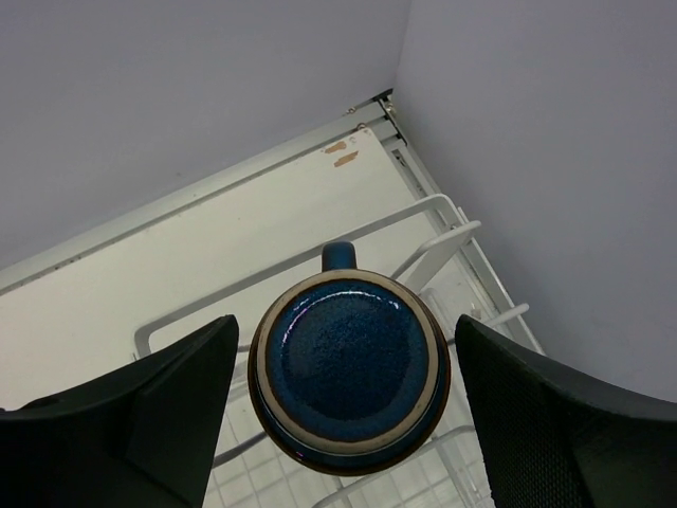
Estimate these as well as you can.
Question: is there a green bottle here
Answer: nope

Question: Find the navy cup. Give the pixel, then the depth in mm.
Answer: (350, 372), 114 millimetres

